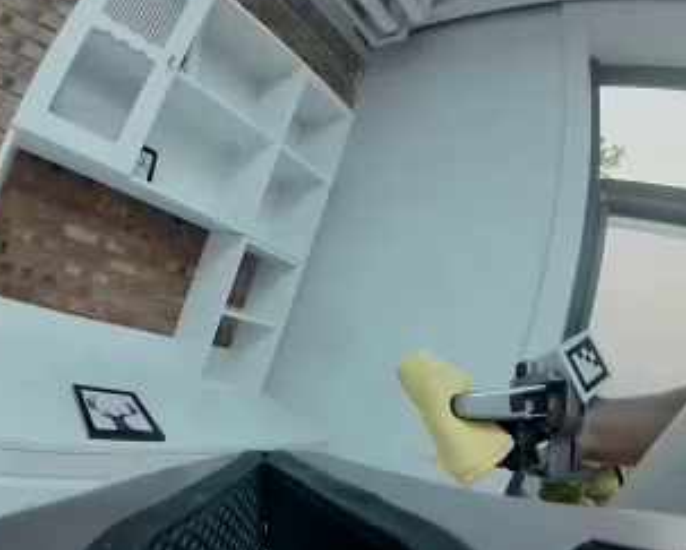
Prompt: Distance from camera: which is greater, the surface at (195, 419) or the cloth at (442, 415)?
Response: The surface at (195, 419)

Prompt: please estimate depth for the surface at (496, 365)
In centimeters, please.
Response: 108.9 centimeters

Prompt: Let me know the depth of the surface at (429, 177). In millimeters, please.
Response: 1405 millimeters

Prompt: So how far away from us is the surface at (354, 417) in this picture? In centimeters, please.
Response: 124.5 centimeters

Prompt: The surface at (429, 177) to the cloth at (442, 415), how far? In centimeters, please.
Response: 121.1 centimeters

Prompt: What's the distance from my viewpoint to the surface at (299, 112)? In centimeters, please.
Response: 134.0 centimeters

